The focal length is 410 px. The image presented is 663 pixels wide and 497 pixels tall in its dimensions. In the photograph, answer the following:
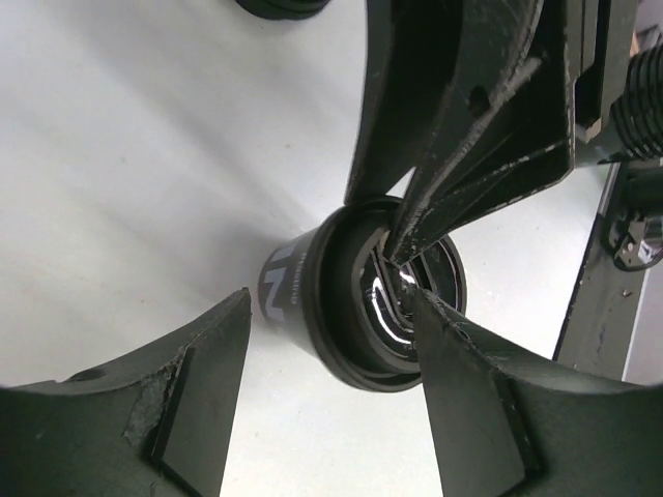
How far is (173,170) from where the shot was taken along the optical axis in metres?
0.24

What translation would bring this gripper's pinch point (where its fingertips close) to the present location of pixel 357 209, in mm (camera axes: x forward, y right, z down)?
(24, 12, -36)

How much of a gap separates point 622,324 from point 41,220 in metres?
0.57

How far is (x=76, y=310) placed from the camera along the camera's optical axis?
8.32 inches

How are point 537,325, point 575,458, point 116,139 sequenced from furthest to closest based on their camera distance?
point 537,325 > point 116,139 > point 575,458

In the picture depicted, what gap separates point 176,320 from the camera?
23.6 cm

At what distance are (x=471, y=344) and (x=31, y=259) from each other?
0.22m

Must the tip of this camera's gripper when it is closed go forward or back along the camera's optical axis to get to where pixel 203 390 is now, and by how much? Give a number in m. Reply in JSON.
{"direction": "back", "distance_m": 0.053}

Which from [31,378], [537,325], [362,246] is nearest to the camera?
[362,246]

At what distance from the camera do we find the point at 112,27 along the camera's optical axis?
0.23 meters

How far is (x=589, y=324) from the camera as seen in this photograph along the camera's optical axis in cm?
44.1

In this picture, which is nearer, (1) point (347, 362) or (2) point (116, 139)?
(1) point (347, 362)

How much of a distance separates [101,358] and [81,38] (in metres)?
0.18

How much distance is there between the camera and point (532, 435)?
0.06m

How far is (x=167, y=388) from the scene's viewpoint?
77mm

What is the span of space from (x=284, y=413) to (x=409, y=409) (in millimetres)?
102

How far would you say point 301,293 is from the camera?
18.0 cm

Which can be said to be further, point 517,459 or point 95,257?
point 95,257

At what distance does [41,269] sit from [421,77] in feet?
0.68

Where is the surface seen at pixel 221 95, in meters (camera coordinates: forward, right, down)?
(0.262, -0.074, -0.101)

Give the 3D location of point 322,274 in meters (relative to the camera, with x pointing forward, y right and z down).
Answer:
(0.170, -0.005, 0.010)

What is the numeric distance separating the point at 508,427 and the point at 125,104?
0.825 ft

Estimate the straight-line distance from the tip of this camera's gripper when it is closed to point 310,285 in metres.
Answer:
0.03

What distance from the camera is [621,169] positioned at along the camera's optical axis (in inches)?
19.89

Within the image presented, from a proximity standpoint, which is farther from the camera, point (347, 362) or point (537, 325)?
point (537, 325)

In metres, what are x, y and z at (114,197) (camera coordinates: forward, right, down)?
(0.226, -0.124, -0.031)

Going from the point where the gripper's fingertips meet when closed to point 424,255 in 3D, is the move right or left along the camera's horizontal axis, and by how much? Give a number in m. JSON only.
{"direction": "right", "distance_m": 0.042}
